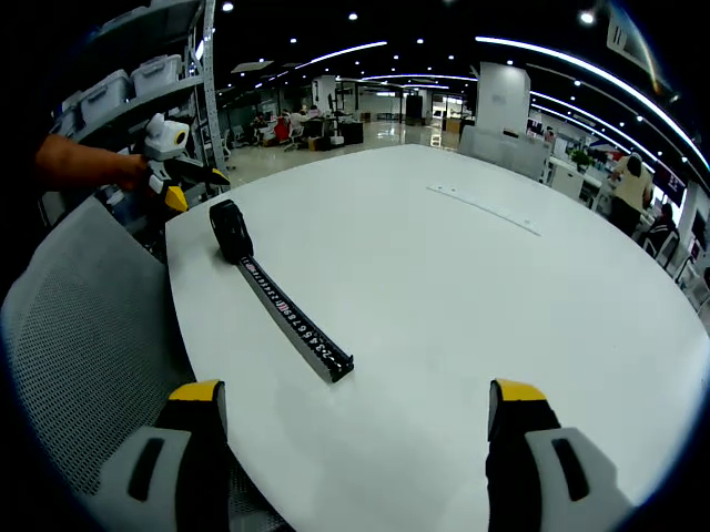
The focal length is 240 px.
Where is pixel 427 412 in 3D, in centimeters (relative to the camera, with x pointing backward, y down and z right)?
(-16.5, 11.5, 5.8)

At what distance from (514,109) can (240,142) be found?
7.413 metres

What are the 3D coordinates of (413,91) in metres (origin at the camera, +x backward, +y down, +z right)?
(-5.195, -5.353, 1.604)

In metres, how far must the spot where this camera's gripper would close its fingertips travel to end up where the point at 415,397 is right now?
0.081

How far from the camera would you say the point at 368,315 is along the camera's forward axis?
248 millimetres

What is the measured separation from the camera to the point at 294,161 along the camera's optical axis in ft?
12.559

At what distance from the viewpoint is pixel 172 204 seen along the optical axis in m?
0.250

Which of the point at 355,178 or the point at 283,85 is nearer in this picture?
the point at 355,178

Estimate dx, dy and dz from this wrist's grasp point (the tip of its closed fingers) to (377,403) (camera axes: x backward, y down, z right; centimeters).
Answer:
(-4.8, 4.6, 1.2)

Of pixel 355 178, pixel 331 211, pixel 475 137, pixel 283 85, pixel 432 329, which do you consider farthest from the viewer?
pixel 283 85

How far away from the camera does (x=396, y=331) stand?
23.1cm

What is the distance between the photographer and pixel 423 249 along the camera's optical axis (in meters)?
0.339

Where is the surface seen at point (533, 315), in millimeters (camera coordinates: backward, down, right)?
(-234, 52, 220)

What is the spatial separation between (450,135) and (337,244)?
641.2 centimetres

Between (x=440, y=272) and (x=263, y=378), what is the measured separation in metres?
0.247

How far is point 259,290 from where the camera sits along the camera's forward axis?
0.275 m

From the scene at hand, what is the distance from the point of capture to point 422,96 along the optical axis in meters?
5.070

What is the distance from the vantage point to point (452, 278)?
289 millimetres

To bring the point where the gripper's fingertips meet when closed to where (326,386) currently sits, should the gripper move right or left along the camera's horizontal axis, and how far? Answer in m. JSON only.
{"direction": "left", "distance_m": 0.032}

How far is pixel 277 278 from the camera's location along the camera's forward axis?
295 mm

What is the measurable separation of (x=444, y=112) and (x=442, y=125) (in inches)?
18.07

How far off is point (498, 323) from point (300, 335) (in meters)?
0.217

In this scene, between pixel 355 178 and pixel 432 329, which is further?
pixel 355 178

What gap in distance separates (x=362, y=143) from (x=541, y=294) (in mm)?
5320

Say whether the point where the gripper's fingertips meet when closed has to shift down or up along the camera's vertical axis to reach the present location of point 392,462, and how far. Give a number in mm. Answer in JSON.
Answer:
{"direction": "down", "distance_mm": 81}

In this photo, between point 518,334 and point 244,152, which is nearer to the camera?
point 518,334

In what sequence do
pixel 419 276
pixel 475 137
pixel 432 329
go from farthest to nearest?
pixel 475 137 > pixel 419 276 > pixel 432 329
